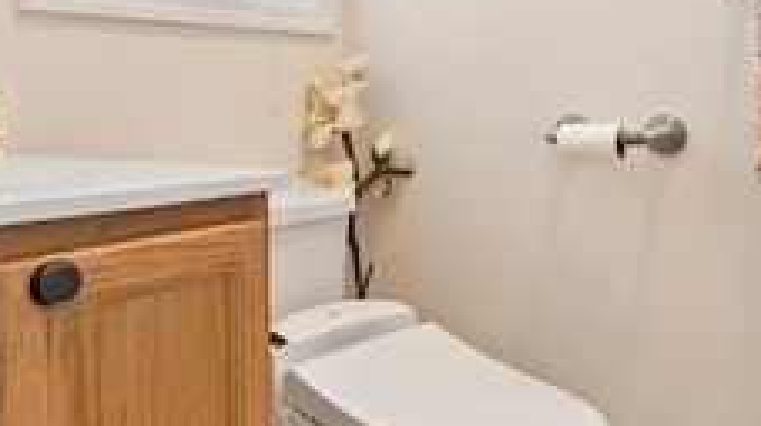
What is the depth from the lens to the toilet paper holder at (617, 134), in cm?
157.2
